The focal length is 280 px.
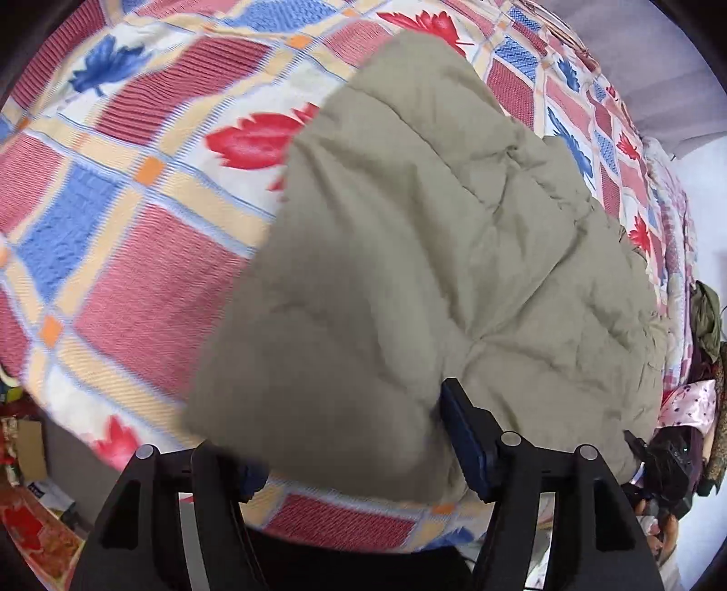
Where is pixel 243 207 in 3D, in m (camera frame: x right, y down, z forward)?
(-0.071, -0.060, 0.144)

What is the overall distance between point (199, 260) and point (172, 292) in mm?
23

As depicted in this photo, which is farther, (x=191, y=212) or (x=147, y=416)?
(x=191, y=212)

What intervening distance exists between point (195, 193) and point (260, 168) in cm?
4.3

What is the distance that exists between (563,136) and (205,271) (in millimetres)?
530

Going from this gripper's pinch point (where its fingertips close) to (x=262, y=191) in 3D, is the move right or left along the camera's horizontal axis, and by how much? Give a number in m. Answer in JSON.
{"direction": "left", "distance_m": 0.061}

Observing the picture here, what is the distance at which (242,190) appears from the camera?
144 mm

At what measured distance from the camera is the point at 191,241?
13.3 centimetres

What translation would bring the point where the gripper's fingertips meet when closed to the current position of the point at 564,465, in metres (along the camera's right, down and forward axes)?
(0.061, 0.012, -0.070)

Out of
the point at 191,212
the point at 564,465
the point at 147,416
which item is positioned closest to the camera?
the point at 564,465

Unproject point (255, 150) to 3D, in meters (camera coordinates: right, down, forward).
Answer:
(-0.070, -0.102, 0.147)

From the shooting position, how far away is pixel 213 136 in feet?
0.45

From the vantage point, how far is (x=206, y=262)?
135mm

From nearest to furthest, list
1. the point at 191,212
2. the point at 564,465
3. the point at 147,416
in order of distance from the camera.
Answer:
1. the point at 564,465
2. the point at 147,416
3. the point at 191,212

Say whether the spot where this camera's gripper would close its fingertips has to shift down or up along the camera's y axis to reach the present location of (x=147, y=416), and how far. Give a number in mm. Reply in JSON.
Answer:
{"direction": "down", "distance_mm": 24}

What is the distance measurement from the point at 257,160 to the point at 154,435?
175 mm

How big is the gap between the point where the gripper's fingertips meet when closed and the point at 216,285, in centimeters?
9.4

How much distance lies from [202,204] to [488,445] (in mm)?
180

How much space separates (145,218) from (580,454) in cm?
23.5

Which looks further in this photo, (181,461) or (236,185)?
(236,185)

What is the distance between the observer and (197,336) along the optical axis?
0.13 m

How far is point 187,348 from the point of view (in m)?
0.13

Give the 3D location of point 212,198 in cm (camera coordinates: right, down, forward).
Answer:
(-9.1, -6.6, 13.8)

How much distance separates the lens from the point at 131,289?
118mm

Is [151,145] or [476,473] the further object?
[151,145]

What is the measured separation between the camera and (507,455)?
6.6 centimetres

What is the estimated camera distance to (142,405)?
0.11 meters
